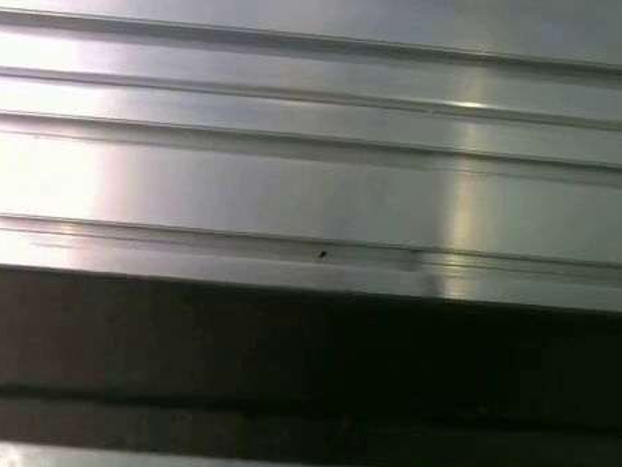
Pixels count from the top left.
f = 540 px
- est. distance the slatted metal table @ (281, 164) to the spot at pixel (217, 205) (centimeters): 3.0
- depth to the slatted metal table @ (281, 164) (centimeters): 21.2
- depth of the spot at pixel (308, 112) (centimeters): 21.3
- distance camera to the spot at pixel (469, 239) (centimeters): 21.6
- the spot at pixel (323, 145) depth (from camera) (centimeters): 21.4
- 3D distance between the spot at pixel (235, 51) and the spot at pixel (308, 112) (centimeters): 3.7
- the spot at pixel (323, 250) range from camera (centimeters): 21.1
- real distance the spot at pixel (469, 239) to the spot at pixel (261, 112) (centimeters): 9.5
